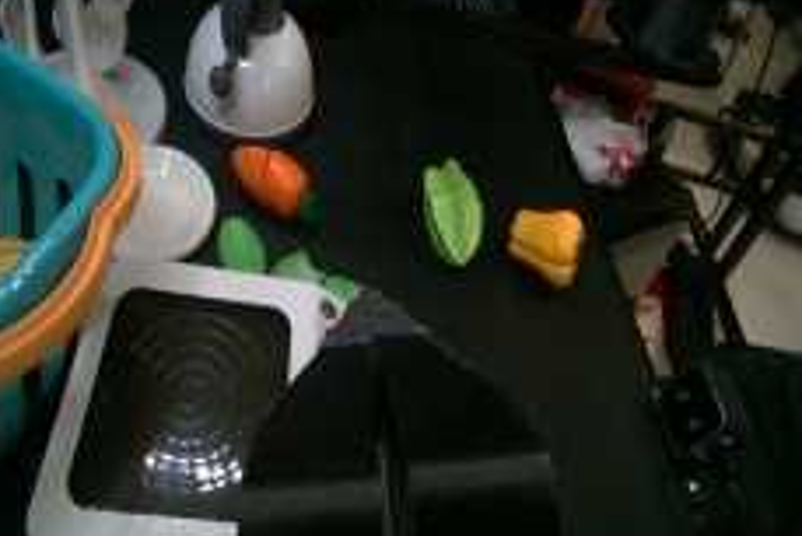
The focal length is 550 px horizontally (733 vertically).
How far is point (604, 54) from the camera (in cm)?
68.2
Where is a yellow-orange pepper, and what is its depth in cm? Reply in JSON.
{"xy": [548, 246], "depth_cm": 43.4}
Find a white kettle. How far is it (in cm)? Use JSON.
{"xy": [250, 75], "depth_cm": 46.0}
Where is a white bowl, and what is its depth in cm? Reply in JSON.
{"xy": [176, 201], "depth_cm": 42.2}
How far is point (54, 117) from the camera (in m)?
0.300
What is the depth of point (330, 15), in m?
0.602
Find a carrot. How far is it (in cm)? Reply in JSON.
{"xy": [274, 180], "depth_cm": 42.7}
